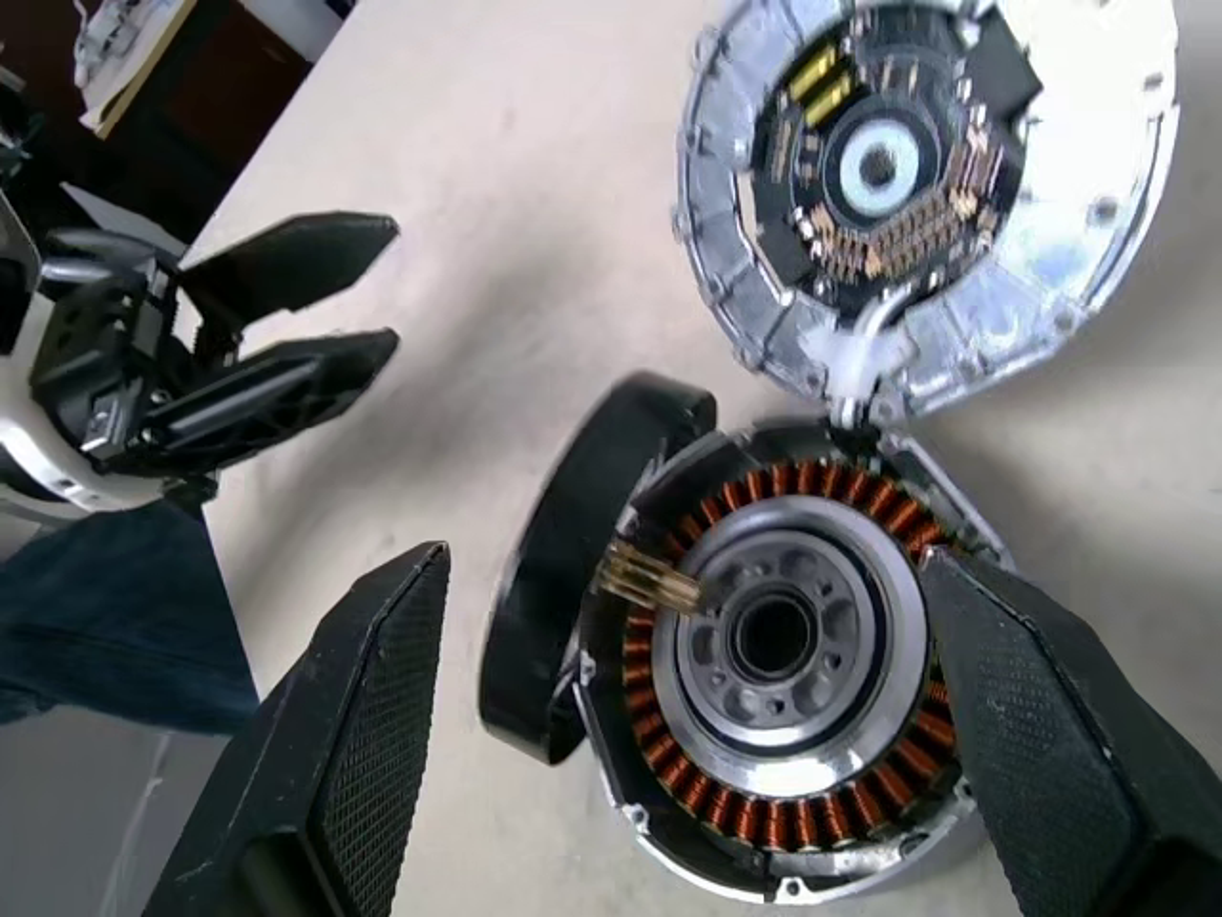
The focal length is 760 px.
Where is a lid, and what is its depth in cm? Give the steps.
Pixel: (923, 182)
Edges: (674, 213), (1152, 213)
Apparent span = 1152 - 674 = 478 px
Real span ≈ 8.5 cm
Distance = focal length × real span / apparent span = 760 × 8.5 / 478 = 13.5 cm
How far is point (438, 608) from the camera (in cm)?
9.8
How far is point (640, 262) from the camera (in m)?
0.238
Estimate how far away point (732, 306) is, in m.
0.158
